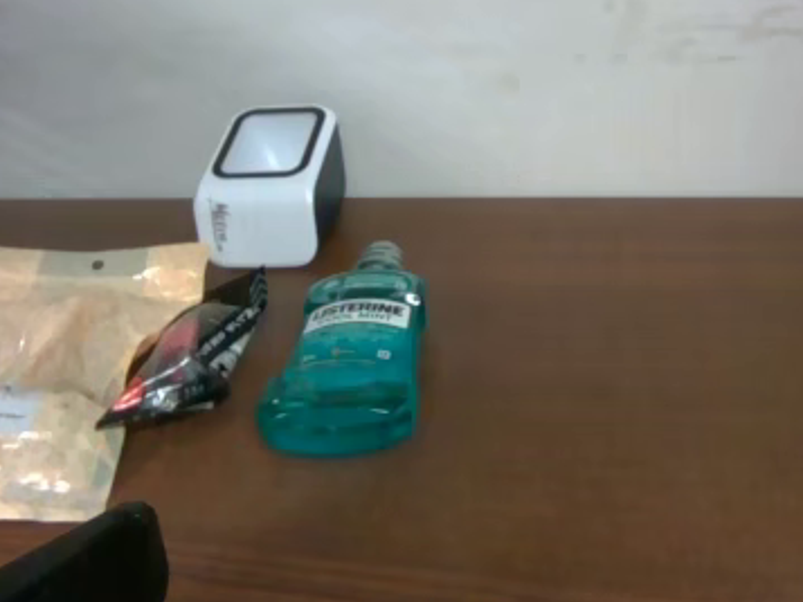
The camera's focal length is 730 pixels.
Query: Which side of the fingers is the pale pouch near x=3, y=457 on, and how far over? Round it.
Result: 21 cm to the left
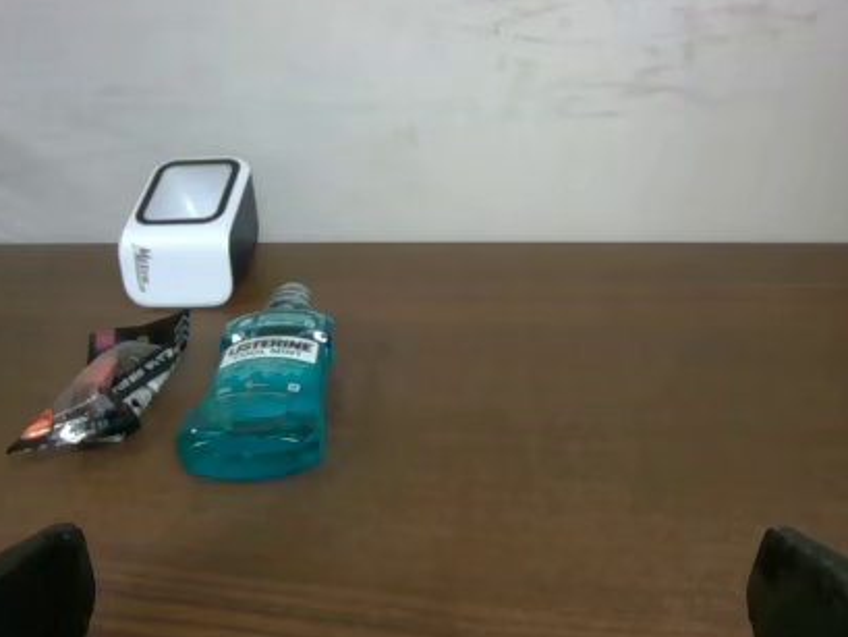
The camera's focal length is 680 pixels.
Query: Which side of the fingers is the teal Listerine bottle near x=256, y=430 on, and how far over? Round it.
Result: 8 cm to the left
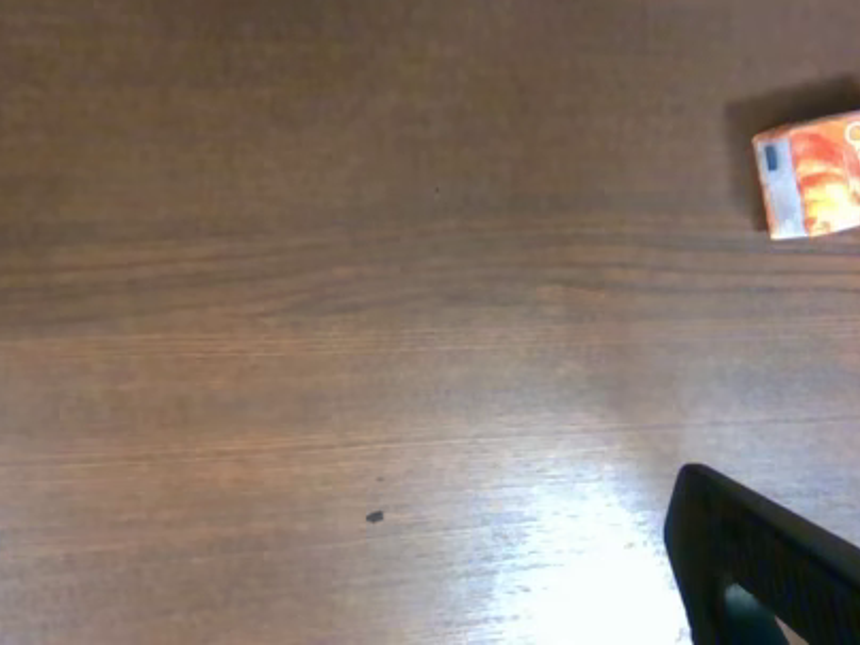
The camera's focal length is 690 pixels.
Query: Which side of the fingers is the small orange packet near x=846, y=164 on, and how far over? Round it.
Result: 24 cm to the right
